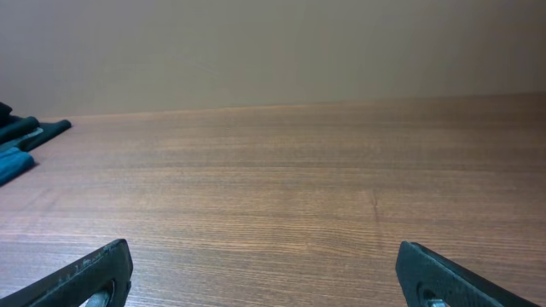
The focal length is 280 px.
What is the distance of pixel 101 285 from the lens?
7.7 centimetres

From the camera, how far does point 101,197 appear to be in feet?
1.28

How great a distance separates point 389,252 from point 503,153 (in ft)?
0.83

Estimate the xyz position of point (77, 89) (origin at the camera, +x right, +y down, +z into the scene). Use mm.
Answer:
(-452, -149, 642)

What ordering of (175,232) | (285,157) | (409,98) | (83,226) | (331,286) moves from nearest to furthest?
(331,286) < (175,232) < (83,226) < (285,157) < (409,98)

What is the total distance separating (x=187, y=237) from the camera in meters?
0.31

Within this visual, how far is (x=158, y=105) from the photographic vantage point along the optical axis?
641 mm

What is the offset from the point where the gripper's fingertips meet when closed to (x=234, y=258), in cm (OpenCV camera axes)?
(-3.7, 7.3, 18.6)

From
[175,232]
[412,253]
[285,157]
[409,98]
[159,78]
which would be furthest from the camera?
[159,78]

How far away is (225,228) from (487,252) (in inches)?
10.31

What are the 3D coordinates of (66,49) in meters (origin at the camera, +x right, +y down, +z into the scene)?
(-0.437, -0.221, 0.589)

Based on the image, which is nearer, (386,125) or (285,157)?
(285,157)

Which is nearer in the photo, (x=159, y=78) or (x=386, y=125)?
(x=386, y=125)

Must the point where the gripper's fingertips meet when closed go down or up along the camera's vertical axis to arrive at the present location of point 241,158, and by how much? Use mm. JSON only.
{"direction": "up", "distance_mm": 26}

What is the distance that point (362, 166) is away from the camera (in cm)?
38.6

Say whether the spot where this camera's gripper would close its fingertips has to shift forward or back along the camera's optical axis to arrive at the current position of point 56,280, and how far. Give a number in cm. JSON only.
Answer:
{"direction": "back", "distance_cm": 3.1}

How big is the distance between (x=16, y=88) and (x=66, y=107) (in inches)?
4.70

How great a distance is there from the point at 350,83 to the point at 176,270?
0.46 m

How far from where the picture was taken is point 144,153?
48.3cm

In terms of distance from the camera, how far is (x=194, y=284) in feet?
0.86

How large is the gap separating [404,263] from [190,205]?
0.31m

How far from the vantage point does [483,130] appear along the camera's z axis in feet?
1.42

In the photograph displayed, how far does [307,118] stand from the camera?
1.740 feet

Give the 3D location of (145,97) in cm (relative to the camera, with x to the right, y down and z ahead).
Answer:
(-28.7, -12.7, 63.5)

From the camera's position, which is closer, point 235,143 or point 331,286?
point 331,286

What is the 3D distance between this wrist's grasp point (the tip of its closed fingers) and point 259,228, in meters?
0.22

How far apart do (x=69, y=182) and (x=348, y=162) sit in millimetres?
434
